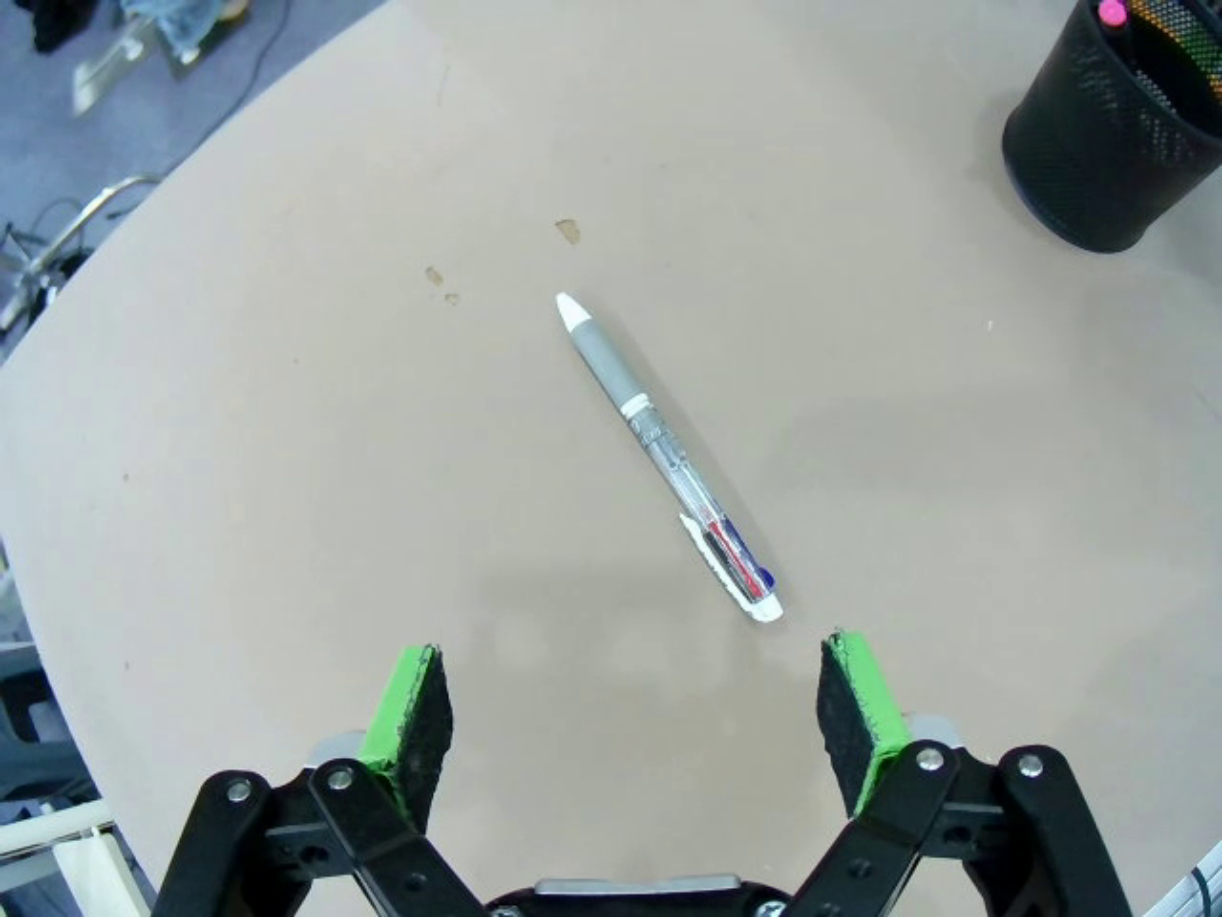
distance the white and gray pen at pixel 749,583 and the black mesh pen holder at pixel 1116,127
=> 20.4 cm.
